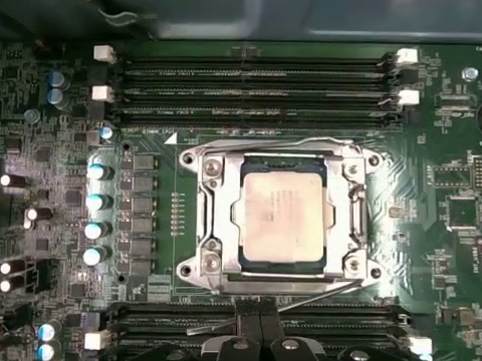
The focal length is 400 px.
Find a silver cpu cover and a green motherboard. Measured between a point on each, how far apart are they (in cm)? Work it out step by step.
Silver cpu cover: at (282, 225), depth ~ 19.1 cm
Green motherboard: at (461, 195), depth ~ 20.1 cm
Offset across the image ~ 9.3 cm
Depth offset = 20.1 - 19.1 = 1.0 cm
Total distance = sqrt(offset across the image**2 + depth offset**2) = sqrt(9.3**2 + 1.0**2) = 9.4 cm
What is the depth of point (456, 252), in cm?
19.8
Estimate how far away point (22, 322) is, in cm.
19.0
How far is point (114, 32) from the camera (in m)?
0.202
